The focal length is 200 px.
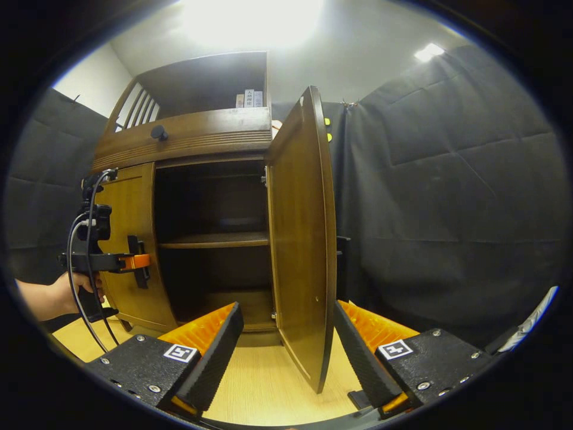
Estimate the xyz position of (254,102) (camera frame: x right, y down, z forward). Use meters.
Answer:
(-0.130, -0.525, 0.655)

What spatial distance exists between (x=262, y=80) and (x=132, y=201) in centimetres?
70.8

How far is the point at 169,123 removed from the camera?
0.391 meters

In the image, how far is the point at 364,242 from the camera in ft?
3.116

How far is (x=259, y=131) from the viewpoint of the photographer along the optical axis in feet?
1.393

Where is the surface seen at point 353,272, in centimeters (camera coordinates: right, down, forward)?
(38.2, 36.5, 99.7)

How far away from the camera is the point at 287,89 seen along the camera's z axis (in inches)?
45.98

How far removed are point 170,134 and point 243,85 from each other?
488 mm

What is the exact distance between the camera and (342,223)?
114.9 cm

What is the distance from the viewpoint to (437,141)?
540 millimetres

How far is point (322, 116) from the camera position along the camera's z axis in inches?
6.25

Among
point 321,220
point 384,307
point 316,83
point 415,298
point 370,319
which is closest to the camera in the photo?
point 370,319

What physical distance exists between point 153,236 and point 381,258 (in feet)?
3.006

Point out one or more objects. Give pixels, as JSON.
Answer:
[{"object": "pale wooden floor", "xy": [261, 388]}]

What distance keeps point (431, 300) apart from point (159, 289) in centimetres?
92.7

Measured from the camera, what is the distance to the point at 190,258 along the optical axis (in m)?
0.732

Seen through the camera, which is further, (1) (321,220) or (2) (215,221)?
(2) (215,221)

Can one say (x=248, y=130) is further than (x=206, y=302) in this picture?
No
